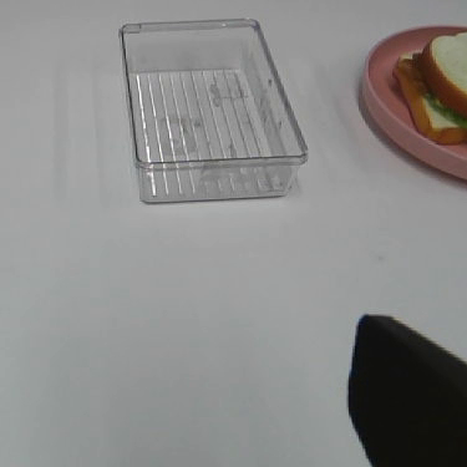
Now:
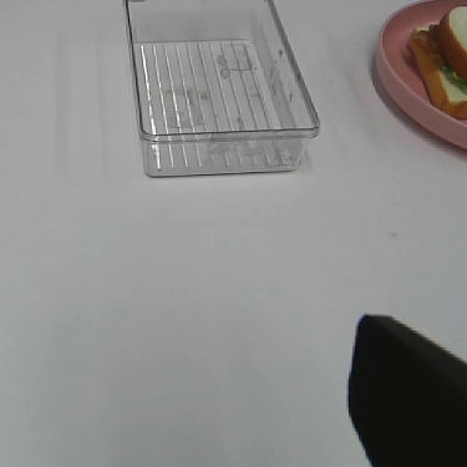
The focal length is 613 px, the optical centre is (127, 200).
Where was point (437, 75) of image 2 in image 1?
[421, 102]
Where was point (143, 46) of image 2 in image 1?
[139, 76]
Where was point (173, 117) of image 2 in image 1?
[168, 145]
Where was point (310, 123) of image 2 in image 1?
[299, 151]
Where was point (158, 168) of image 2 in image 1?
[153, 195]
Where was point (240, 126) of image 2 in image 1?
[232, 153]
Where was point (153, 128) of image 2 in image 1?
[148, 156]
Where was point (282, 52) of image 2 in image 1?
[271, 82]
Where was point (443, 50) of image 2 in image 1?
[427, 78]
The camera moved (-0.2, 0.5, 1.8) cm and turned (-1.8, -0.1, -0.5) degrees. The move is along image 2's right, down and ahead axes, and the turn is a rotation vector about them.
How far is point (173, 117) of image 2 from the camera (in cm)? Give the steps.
In image 1: (168, 145)
Lens distortion: small
Corrected for the turn = (168, 145) rotated by (1.8, 0.1, 0.5) degrees = (170, 126)
Parallax in y = 126 − 117 = 9 px, too small to triangulate
Depth by eye ≈ 52.6 cm
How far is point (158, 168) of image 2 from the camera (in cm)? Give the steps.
In image 1: (153, 195)
Lens distortion: small
Corrected for the turn = (153, 195) rotated by (1.8, 0.1, 0.5) degrees = (154, 176)
Parallax in y = 176 − 168 = 8 px, too small to triangulate
Depth by eye ≈ 48.0 cm
